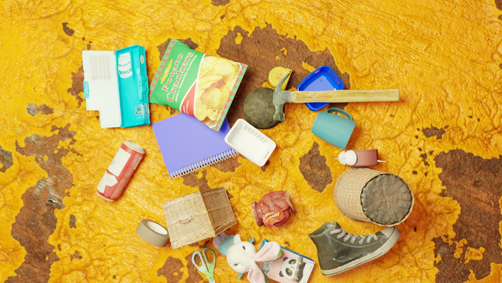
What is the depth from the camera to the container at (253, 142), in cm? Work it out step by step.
Edge pixels: (230, 128), (269, 156)
Actual size across the line of sight ≈ 13.3 cm
Apparent size = √((269 - 230)² + (156 - 128)²) = 48 px
Focal length ≈ 360 px
Depth = focal length × actual size / apparent size = 360 × 13.3 / 48 = 99.8 cm
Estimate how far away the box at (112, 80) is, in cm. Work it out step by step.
Edge pixels: (117, 49), (117, 127)
Actual size across the line of sight ≈ 22.2 cm
Apparent size = 127 - 49 = 78 px
Depth = focal length × actual size / apparent size = 360 × 22.2 / 78 = 102.5 cm
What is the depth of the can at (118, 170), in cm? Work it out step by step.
Edge pixels: (136, 143), (103, 198)
Actual size across the line of sight ≈ 18.0 cm
Apparent size = √((136 - 103)² + (198 - 143)²) = 64 px
Depth = focal length × actual size / apparent size = 360 × 18.0 / 64 = 101.2 cm
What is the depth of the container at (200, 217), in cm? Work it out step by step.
Edge pixels: (167, 227), (231, 206)
Actual size across the line of sight ≈ 17.5 cm
Apparent size = √((231 - 167)² + (227 - 206)²) = 67 px
Depth = focal length × actual size / apparent size = 360 × 17.5 / 67 = 94.0 cm
